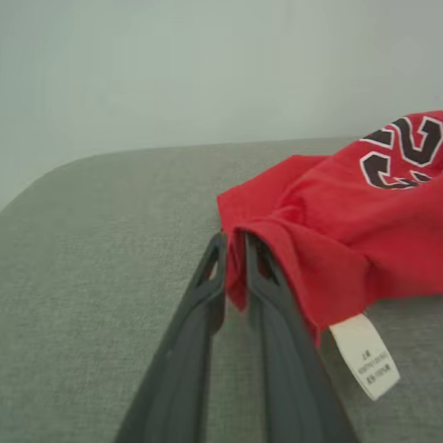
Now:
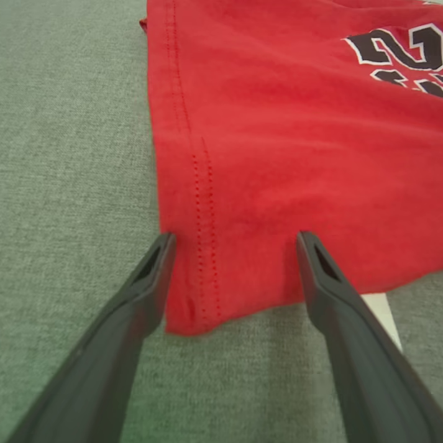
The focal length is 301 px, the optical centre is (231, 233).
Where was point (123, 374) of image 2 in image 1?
on the gripper
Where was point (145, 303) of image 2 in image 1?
on the gripper
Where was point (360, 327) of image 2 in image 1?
on the gripper
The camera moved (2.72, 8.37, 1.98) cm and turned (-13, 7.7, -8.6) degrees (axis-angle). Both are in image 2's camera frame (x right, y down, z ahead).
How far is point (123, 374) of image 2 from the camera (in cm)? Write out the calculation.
In image 1: it moves with the camera, so can't triangulate
Depth by eye ~ 6.9 cm
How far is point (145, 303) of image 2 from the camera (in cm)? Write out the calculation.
In image 1: it moves with the camera, so can't triangulate
Depth by eye ~ 8.1 cm
